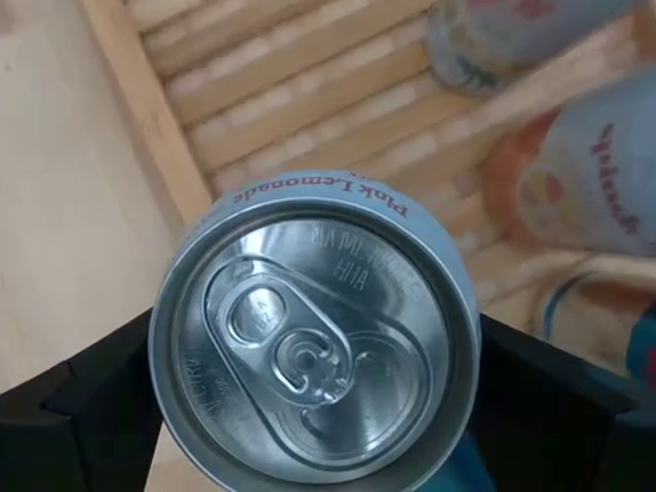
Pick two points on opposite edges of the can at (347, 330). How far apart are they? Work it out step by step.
True span ~ 5.7 cm
Edge pixels: (151, 330), (478, 330)
Span in the image = 478 - 151 = 327 px
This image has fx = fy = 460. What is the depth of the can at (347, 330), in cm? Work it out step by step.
Depth = focal length * true span / span in the image = 460 * 5.7 / 327 = 8.0 cm
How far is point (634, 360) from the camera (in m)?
0.157
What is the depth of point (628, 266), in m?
0.220
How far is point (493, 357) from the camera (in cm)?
8.3
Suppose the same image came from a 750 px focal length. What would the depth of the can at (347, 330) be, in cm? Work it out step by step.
Depth = focal length * true span / span in the image = 750 * 5.7 / 327 = 13.1 cm
